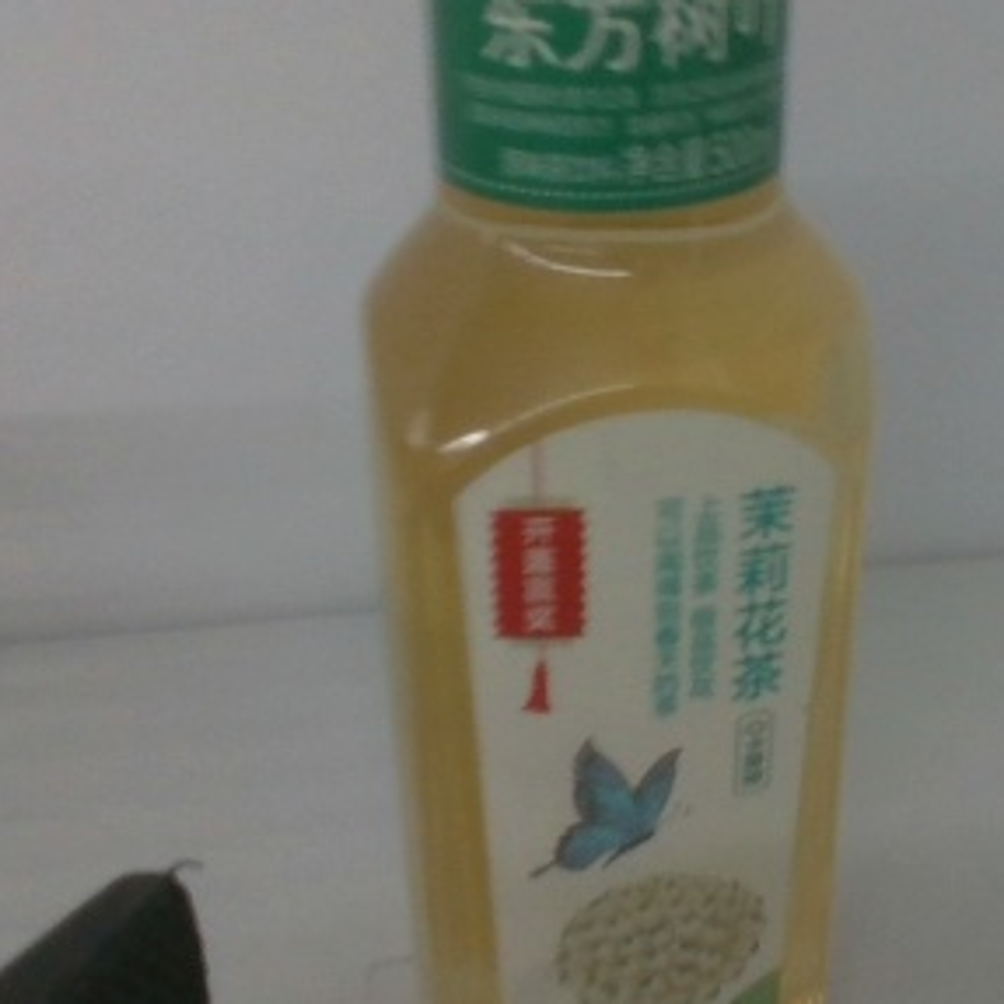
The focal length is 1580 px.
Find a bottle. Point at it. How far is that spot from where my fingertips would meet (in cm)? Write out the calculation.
Where the fingertips would meet: at (688, 983), depth: about 11.9 cm
Bottle: at (613, 302), depth: about 17.0 cm
Forward = object depth - fingertip depth = 17.0 - 11.9 = 5.1 cm
Right of the fingertips: about -0.6 cm
Down from the fingertips: about -6.0 cm
Distance = sqrt(forward^2 + right^2 + down^2) = sqrt(5.1^2 + (-0.6)^2 + (-6.0)^2) = 7.9 cm
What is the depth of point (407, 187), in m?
0.330
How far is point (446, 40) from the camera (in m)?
0.170
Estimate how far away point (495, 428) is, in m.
0.173
